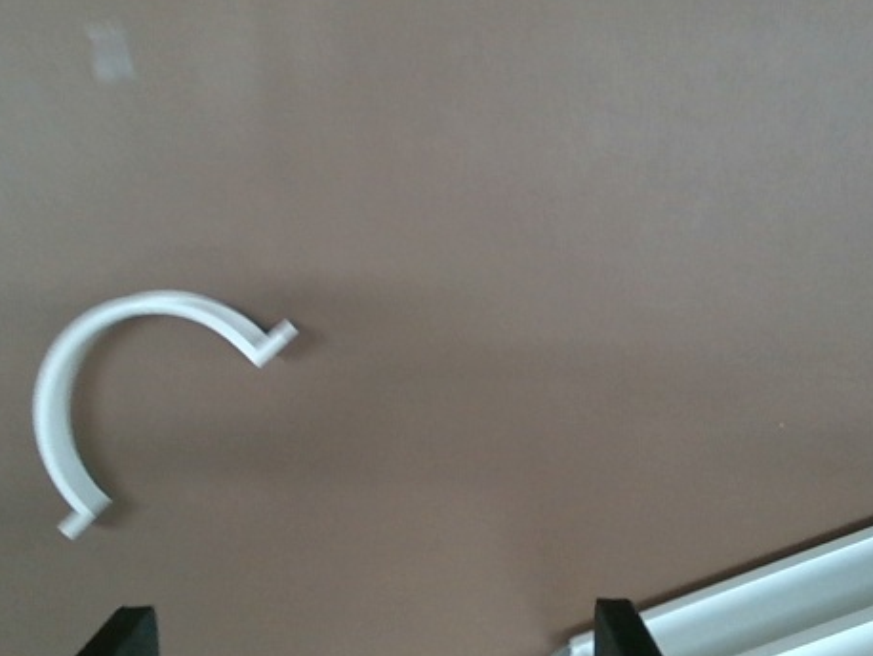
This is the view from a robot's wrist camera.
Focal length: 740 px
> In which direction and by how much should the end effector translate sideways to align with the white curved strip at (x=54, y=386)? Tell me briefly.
About 0.219 m left, I think.
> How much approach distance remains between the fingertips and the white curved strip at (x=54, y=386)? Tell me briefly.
I'd say 0.287 m.
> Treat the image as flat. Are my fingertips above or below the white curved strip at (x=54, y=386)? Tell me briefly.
In the image, the fingertips are below the white curved strip at (x=54, y=386).
